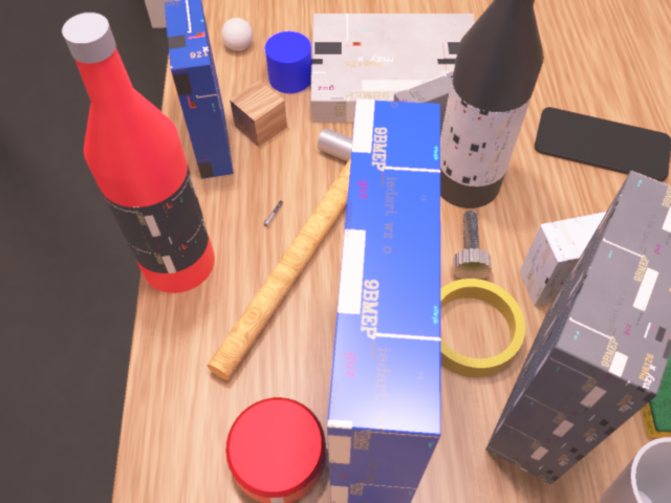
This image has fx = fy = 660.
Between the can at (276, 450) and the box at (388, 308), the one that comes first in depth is the box.
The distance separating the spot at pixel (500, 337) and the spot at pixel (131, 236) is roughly 0.361 meters.
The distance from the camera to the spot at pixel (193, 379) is 0.627 meters.
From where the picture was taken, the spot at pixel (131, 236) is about 0.594 meters away.
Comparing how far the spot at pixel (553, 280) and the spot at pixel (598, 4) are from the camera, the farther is the spot at pixel (598, 4).
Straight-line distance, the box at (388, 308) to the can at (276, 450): 0.260 meters.
